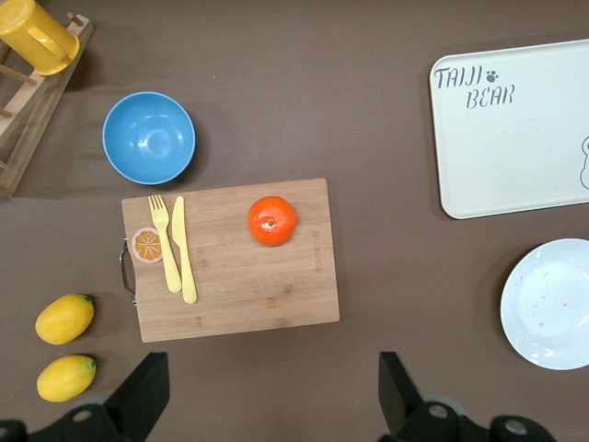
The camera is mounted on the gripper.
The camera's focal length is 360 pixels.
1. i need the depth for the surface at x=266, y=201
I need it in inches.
Roughly 20.6 in.
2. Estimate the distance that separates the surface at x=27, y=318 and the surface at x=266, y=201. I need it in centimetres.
44.6 cm or so.
